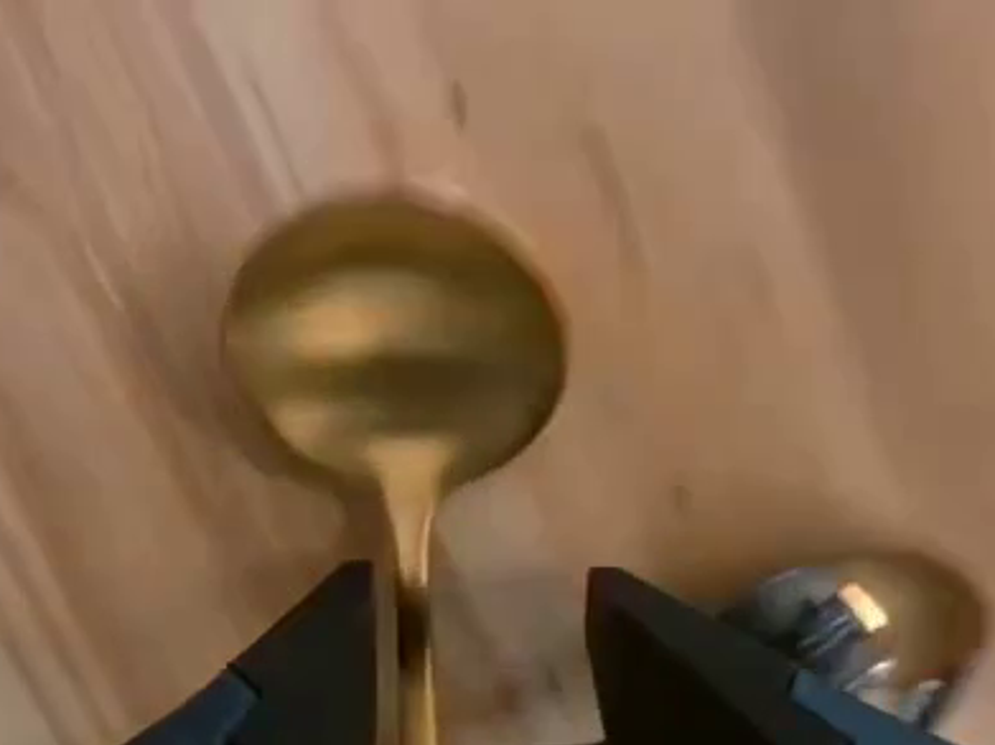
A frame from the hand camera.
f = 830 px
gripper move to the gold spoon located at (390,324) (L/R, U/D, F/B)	Left 0.015 m, up 0.035 m and forward 0.006 m.
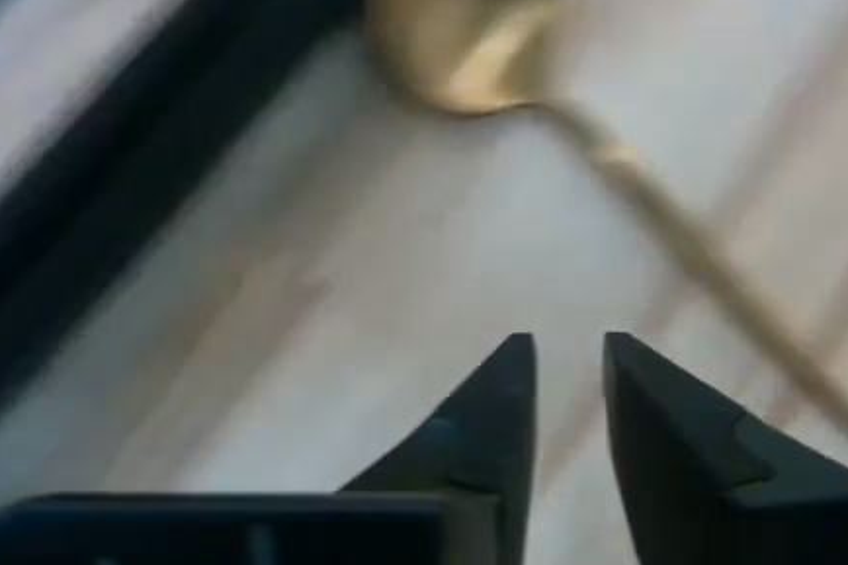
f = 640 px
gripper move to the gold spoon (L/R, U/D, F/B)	Left 0.019 m, up 0.059 m and forward 0.025 m.
